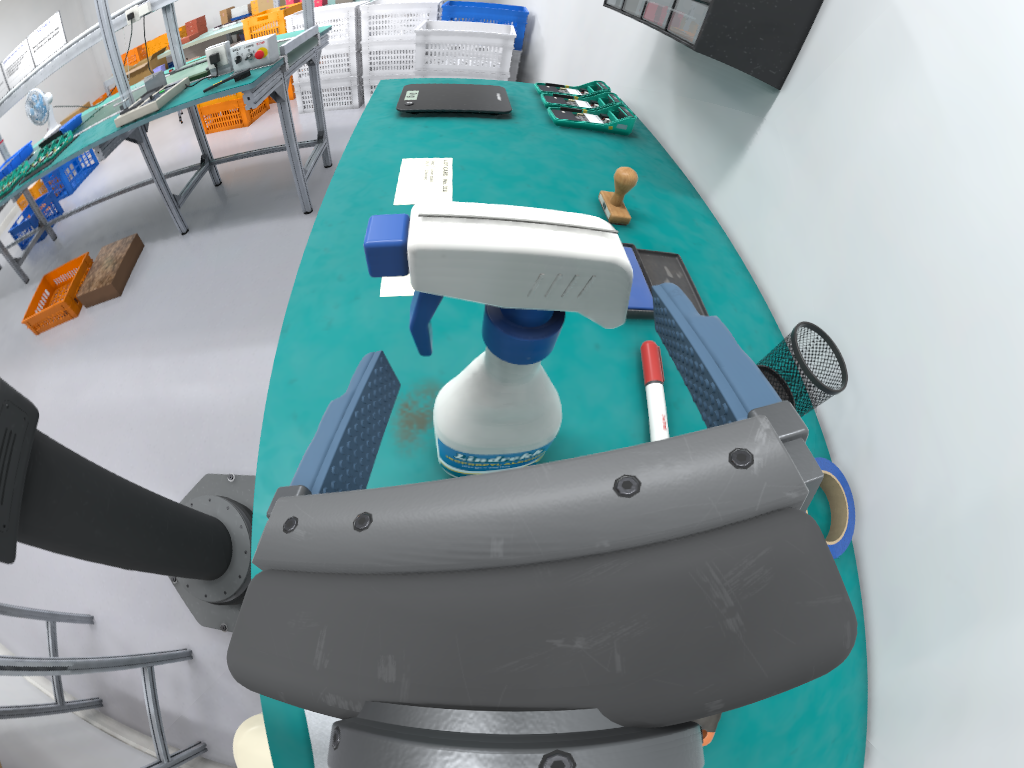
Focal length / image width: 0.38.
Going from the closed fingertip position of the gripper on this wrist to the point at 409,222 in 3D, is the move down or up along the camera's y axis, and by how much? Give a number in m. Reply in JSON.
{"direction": "up", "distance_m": 0.033}

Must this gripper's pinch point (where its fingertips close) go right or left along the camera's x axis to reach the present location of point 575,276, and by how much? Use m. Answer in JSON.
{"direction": "right", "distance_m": 0.019}

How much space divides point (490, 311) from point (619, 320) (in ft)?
0.168

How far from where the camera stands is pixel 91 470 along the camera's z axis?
33.4cm

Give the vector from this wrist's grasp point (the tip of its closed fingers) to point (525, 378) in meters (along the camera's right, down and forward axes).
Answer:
(0.005, 0.016, 0.028)

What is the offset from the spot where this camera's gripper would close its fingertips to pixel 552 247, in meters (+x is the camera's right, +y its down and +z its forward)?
(0.011, -0.023, -0.040)

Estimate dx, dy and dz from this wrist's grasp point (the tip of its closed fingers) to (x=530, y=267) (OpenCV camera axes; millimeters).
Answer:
(4, -18, -35)

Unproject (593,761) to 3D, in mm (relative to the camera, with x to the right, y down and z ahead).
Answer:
(9, 41, 27)

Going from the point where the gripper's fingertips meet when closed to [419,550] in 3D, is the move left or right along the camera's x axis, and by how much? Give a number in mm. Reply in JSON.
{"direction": "left", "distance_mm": 18}

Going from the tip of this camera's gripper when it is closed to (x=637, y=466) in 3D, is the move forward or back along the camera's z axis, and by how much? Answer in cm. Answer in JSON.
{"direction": "back", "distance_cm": 9.0}

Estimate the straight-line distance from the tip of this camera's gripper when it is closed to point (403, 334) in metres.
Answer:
0.228

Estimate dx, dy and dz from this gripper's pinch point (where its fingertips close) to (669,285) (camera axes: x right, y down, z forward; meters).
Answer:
(0.057, -0.018, -0.020)

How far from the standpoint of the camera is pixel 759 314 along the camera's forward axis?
45.0 centimetres

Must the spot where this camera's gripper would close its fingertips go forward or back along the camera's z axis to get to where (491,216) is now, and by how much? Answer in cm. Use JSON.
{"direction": "back", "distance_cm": 4.1}

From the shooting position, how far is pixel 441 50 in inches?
54.32

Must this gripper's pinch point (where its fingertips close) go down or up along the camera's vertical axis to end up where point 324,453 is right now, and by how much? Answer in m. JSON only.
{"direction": "down", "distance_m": 0.040}

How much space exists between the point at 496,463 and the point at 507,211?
0.566 feet

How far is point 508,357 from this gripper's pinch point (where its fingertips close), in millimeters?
10

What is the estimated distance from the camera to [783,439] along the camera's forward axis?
70mm
